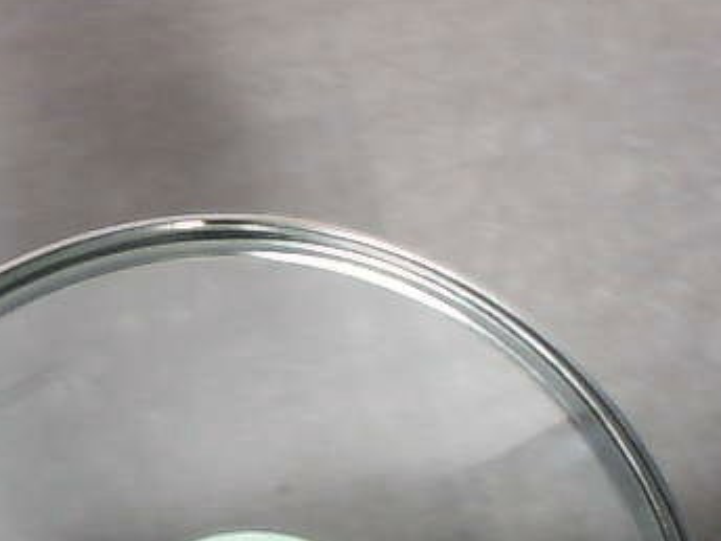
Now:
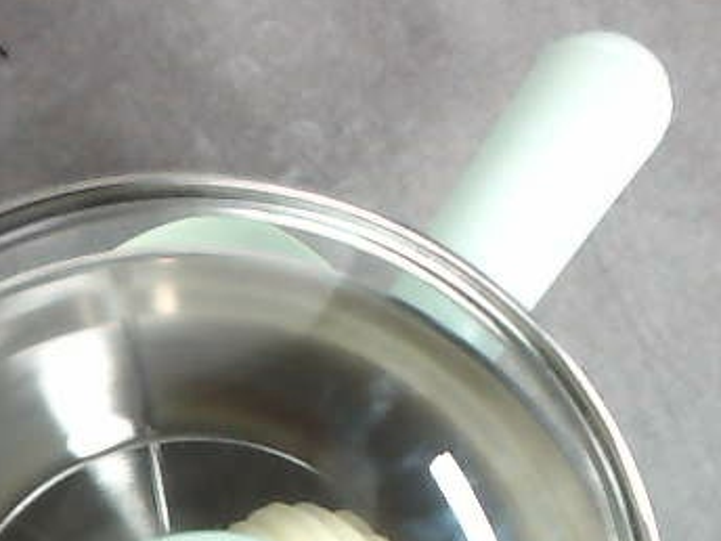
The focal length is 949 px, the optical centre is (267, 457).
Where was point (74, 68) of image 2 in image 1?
out of view
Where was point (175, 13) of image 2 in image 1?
out of view
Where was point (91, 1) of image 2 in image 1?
out of view
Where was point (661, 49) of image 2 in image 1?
out of view
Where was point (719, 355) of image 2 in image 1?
out of view
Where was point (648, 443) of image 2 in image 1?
out of view
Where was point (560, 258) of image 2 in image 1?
out of view
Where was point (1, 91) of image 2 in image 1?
out of view
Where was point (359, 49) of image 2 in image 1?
out of view
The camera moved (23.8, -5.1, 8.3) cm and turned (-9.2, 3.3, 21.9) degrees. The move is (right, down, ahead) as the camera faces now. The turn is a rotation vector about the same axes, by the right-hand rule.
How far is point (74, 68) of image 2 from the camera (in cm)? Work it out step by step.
Same point in image 1: out of view, so can't triangulate
Estimated depth ~ 30.9 cm
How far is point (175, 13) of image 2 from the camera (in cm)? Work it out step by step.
Same point in image 1: out of view, so can't triangulate
Estimated depth ~ 31.4 cm
